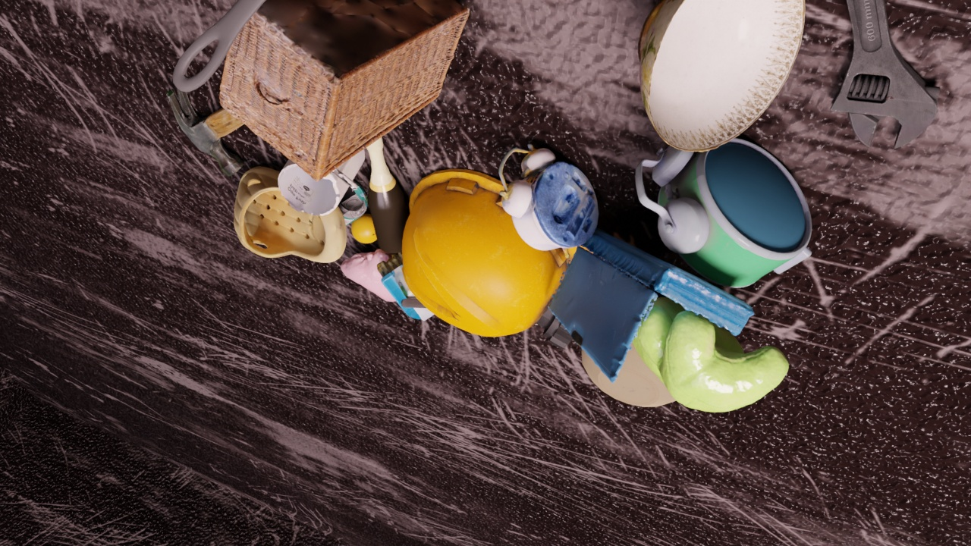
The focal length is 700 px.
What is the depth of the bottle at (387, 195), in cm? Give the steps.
Edges: (371, 143), (400, 253)
Actual span: about 13.9 cm
Apparent span = sqrt((400 - 371)^2 + (253 - 143)^2) = 114 px
Depth = focal length * actual span / apparent span = 700 * 13.9 / 114 = 85.4 cm
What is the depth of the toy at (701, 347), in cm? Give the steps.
Edges: (638, 328), (773, 389)
Actual span: about 15.9 cm
Apparent span = sqrt((773 - 638)^2 + (389 - 328)^2) = 148 px
Depth = focal length * actual span / apparent span = 700 * 15.9 / 148 = 75.2 cm
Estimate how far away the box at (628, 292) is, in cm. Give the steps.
Edges: (575, 252), (739, 333)
Actual span: about 17.7 cm
Apparent span = sqrt((739 - 575)^2 + (333 - 252)^2) = 183 px
Depth = focal length * actual span / apparent span = 700 * 17.7 / 183 = 67.7 cm
